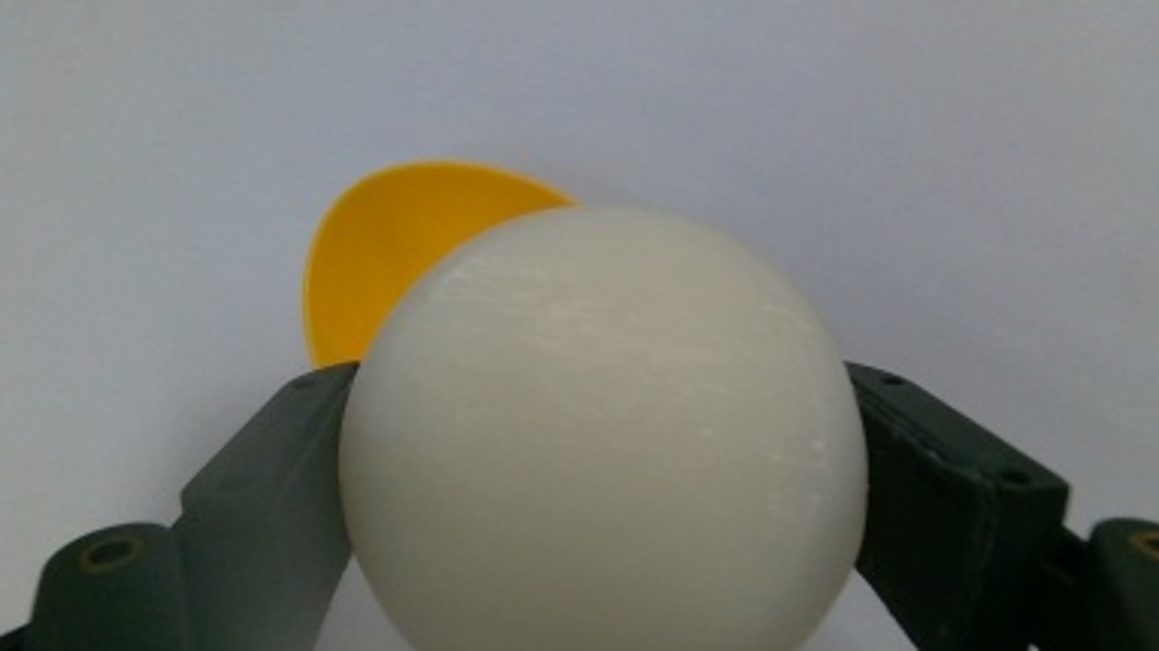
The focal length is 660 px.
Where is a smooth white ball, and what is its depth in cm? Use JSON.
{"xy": [606, 455], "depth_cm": 7.1}
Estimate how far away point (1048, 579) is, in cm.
6.6
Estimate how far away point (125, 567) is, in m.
0.060
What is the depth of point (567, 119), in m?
0.222
